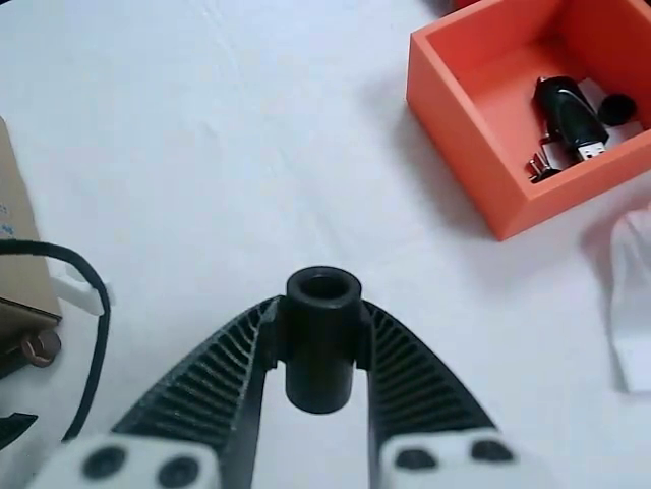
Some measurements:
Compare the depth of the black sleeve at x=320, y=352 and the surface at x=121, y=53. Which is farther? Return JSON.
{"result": "surface at x=121, y=53"}
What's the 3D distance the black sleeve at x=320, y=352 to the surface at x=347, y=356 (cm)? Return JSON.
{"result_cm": 0.8}
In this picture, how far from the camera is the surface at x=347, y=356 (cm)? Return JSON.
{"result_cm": 13.3}
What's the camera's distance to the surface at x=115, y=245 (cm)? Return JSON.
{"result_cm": 25.7}
